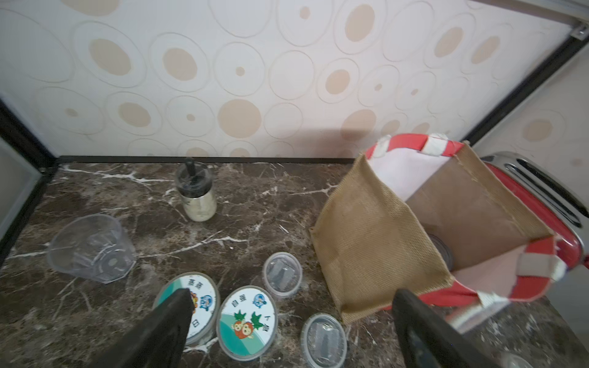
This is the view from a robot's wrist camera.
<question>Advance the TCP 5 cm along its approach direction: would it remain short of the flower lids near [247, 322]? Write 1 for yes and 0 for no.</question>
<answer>1</answer>
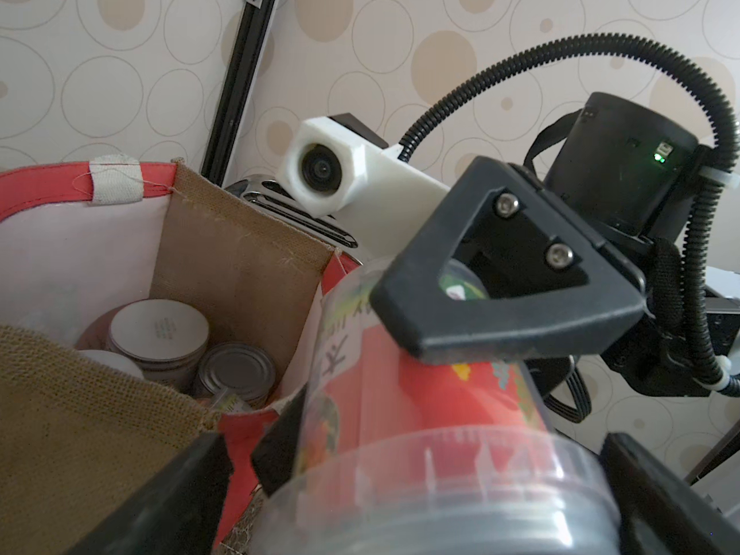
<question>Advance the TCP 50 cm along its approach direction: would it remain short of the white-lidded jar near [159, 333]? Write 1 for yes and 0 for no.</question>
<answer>0</answer>
